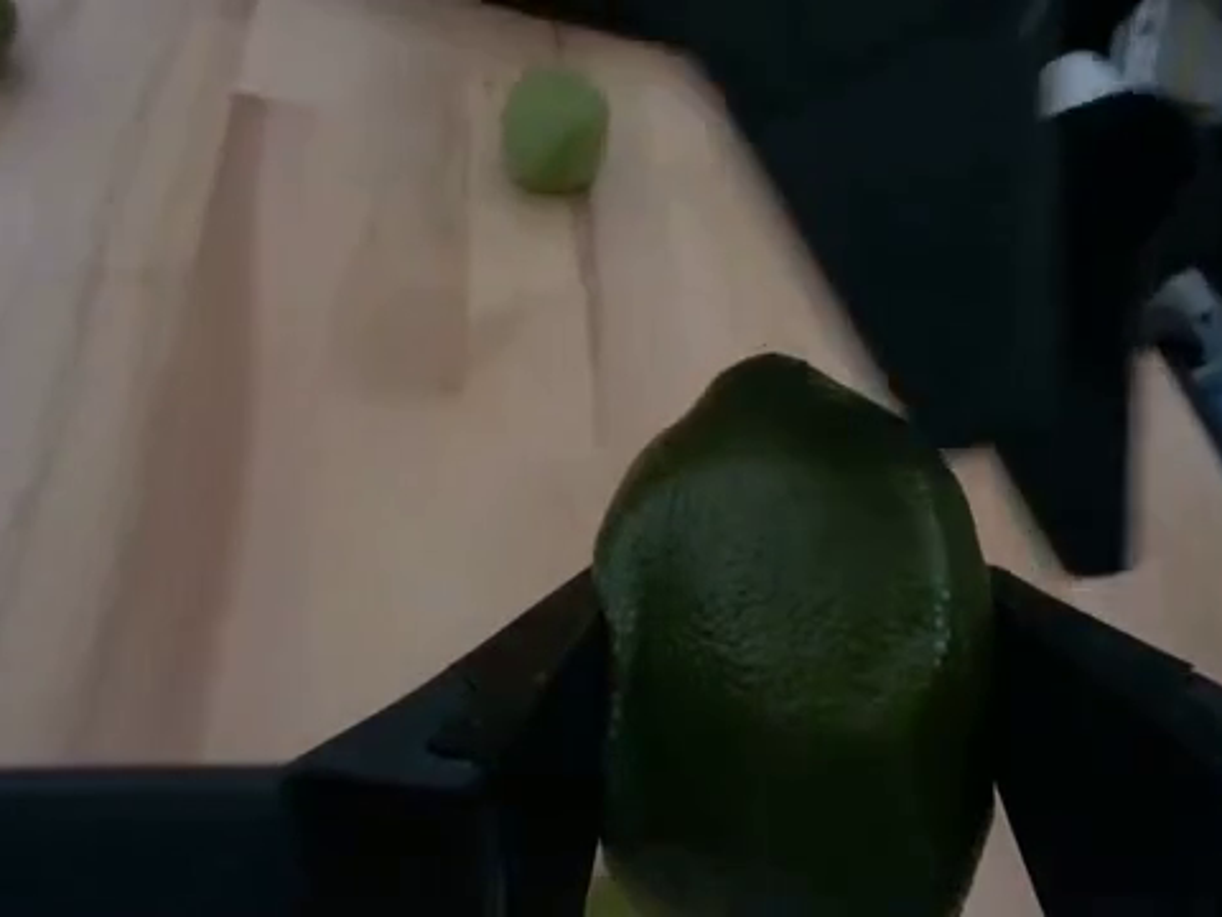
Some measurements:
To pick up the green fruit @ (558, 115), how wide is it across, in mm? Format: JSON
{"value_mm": 43}
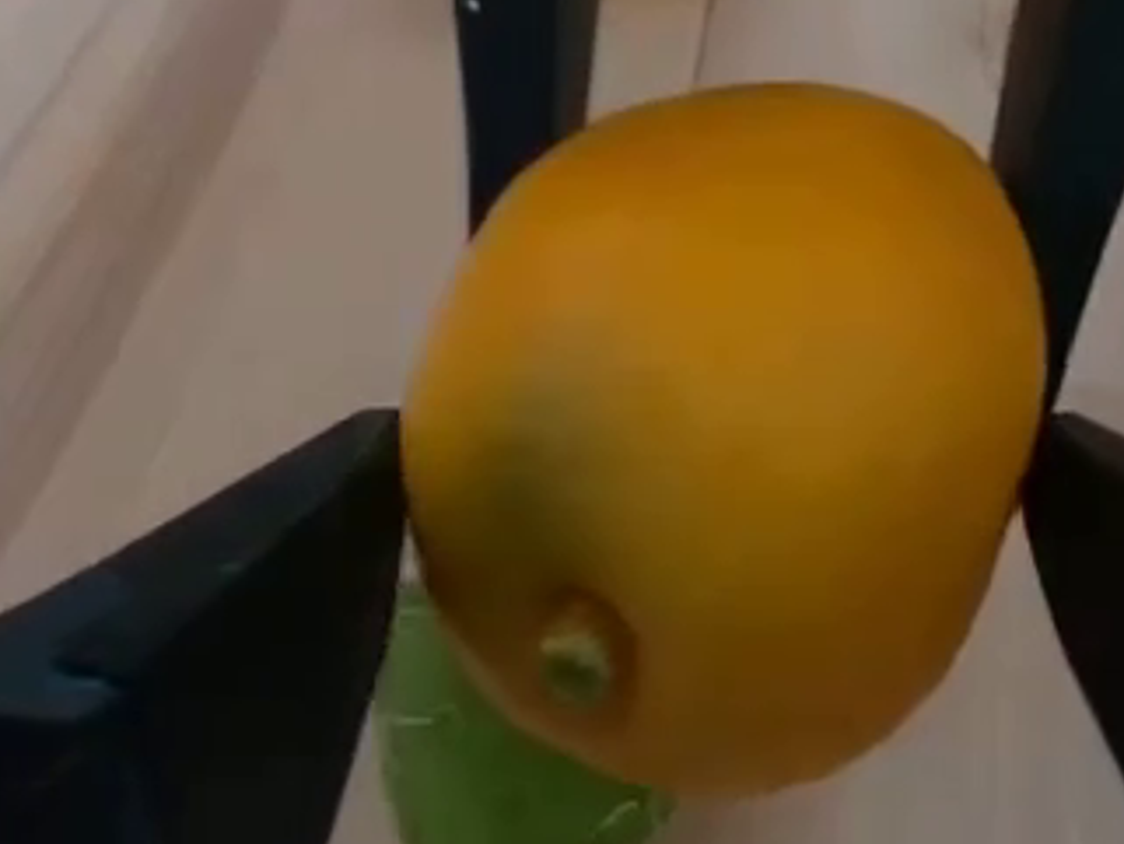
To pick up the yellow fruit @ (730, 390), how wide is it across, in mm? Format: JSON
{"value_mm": 51}
